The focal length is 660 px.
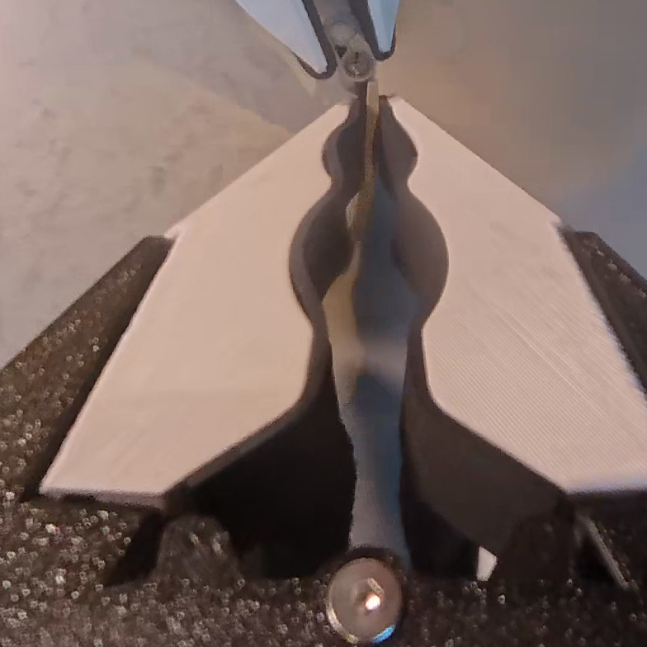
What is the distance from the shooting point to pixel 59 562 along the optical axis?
6.6 cm

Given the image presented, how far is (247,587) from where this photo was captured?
0.198ft

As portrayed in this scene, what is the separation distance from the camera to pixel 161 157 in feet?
0.53

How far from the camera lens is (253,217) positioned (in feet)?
0.33

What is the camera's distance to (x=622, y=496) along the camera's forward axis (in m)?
0.07

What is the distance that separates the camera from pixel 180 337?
8.4 cm

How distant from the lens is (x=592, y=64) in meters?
0.16
